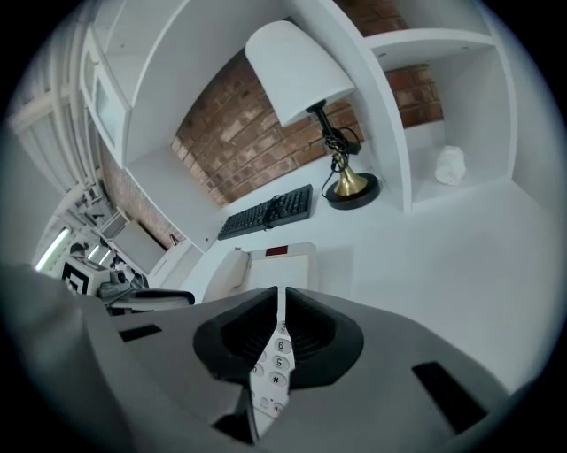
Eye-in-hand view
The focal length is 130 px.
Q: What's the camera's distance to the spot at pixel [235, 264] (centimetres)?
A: 18 cm.
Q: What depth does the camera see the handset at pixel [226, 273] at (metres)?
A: 0.17 m.
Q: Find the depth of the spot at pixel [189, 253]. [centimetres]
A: 92 cm.
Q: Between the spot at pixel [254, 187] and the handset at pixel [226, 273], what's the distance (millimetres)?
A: 504 mm.
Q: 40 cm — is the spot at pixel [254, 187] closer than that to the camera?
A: No.
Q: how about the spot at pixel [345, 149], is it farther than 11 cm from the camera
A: Yes.
